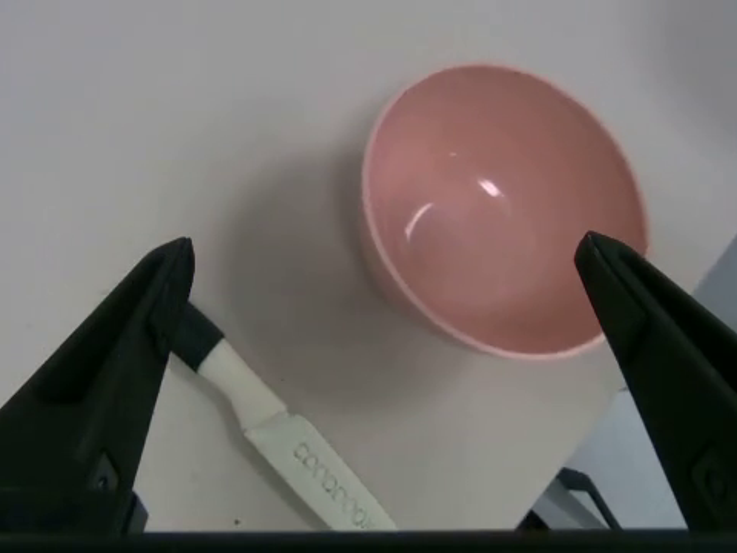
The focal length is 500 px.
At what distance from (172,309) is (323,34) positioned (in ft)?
0.938

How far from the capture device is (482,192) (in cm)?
30.4

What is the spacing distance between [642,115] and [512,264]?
0.634 ft

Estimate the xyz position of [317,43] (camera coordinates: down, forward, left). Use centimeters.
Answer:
(-15.6, 33.7, 3.5)

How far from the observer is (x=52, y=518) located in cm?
6.2

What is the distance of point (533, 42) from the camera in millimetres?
388

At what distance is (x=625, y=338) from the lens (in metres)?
0.108

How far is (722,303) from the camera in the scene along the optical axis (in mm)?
684

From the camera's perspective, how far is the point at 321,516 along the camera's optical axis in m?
0.240

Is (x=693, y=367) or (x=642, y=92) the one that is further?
(x=642, y=92)

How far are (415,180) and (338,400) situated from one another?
0.427ft

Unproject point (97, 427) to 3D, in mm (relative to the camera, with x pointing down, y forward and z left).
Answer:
(23, 75, 42)

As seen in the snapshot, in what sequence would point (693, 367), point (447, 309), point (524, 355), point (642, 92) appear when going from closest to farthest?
point (693, 367), point (524, 355), point (447, 309), point (642, 92)

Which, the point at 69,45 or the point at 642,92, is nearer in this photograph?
the point at 69,45

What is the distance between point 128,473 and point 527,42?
403 millimetres

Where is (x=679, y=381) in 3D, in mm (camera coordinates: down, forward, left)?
(19, 92, -56)

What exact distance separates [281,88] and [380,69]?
0.071m

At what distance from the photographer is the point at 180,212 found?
0.279m

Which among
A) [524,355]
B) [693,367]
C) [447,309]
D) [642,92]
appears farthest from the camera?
[642,92]

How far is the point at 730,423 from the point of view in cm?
8.0

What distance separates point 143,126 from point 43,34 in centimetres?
8.5

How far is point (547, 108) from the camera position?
0.268m

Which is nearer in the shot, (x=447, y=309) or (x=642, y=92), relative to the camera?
(x=447, y=309)
